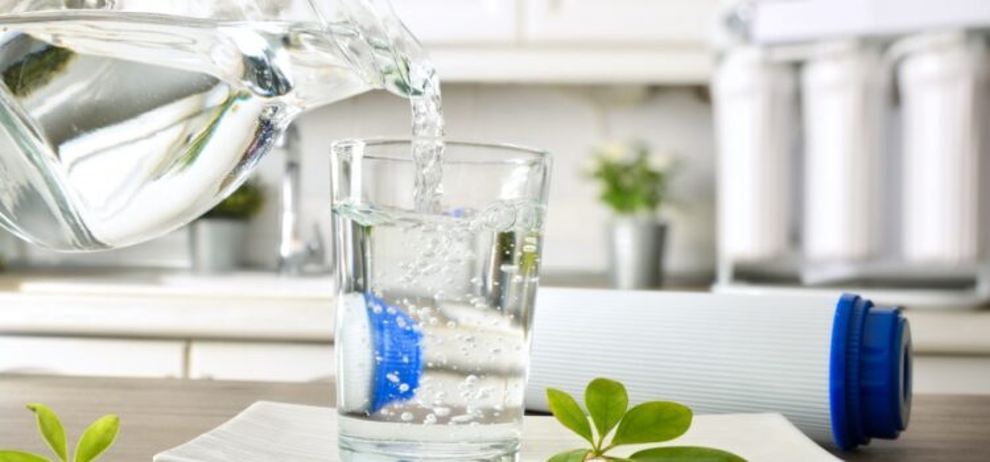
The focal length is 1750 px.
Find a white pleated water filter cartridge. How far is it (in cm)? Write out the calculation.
Location: (733, 355)
Edge pixels: (535, 334), (910, 376)
Size in the image = sqrt((910 - 535)^2 + (376 - 334)^2) = 377 px
Real size: about 17.4 cm
Distance from the camera = focal length * real size / size in the image = 1750 * 17.4 / 377 = 80.8 cm
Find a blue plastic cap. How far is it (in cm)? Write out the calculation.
Location: (869, 372)
Edge pixels: (867, 442), (869, 301)
Size in the image = sqrt((869 - 867)^2 + (442 - 301)^2) = 141 px
Real size: about 6.3 cm
Distance from the camera = focal length * real size / size in the image = 1750 * 6.3 / 141 = 78.2 cm
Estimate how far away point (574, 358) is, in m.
0.821
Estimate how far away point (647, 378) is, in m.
0.811
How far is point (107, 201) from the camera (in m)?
0.748
